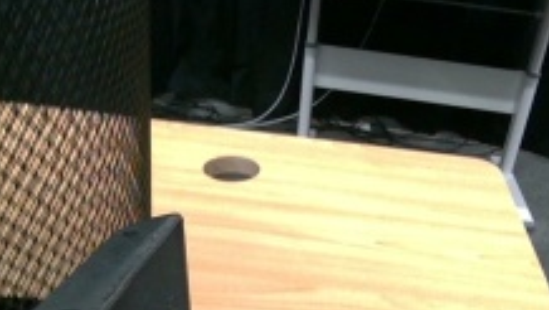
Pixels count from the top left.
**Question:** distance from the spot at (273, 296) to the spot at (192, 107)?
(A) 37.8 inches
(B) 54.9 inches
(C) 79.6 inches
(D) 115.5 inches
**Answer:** C

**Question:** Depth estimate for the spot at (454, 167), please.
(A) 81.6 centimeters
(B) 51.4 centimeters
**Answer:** B

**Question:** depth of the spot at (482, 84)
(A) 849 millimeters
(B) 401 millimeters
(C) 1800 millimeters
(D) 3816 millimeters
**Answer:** C

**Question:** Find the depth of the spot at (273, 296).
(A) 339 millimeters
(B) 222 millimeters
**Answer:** A

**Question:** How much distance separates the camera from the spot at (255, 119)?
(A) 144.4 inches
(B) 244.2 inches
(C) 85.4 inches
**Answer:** C

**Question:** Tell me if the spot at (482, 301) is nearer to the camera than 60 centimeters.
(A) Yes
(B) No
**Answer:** A

